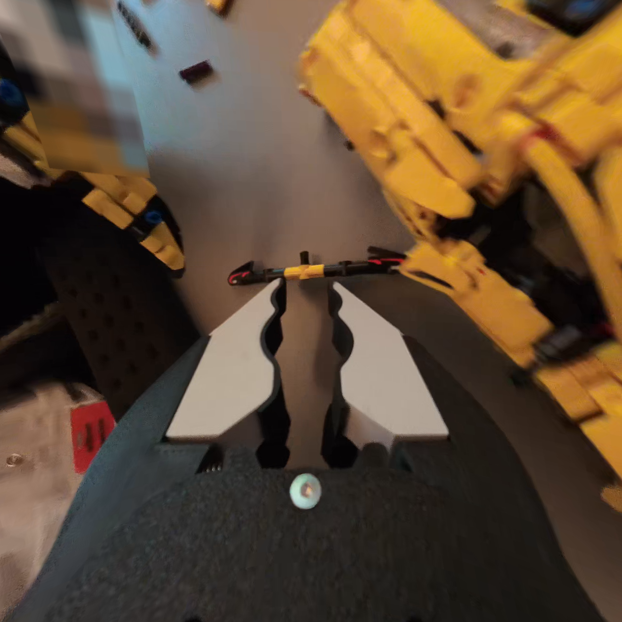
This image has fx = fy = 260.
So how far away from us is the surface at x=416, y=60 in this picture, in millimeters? Approximately 89 mm.
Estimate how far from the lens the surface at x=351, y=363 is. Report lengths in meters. I'd estimate 0.083 m.
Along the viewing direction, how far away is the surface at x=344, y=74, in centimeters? Close to 10.1 cm.
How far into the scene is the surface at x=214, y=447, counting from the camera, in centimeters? 6.2 cm or so.
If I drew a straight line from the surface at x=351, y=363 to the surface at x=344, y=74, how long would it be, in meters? That's roughly 0.109 m.
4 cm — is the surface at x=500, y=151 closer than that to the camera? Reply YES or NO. NO
